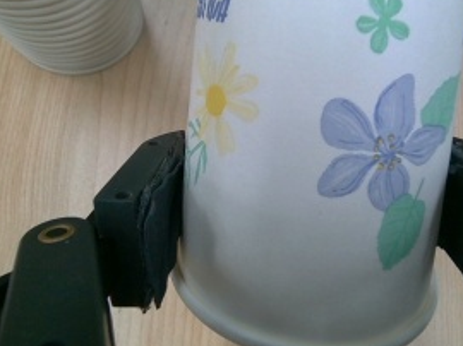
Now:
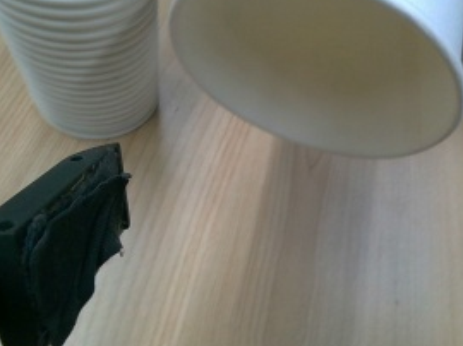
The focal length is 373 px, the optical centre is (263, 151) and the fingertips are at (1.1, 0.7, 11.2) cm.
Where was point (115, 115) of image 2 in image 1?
[103, 45]
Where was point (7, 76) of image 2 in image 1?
out of view
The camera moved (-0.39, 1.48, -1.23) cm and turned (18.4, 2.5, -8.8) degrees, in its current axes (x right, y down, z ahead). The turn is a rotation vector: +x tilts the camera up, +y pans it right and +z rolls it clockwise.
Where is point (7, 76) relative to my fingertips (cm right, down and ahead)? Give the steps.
In image 1: out of view, so can't triangulate
Depth by eye ≈ 22.7 cm
Right of the camera ≈ -15.8 cm
Down from the camera ≈ -4.7 cm
From the fingertips = (right, down, depth) − fingertips = (-15.8, -4.7, 22.7) − (1.1, 0.7, 11.2) = (-16.9, -5.4, 11.5) cm
Between the fingers? no
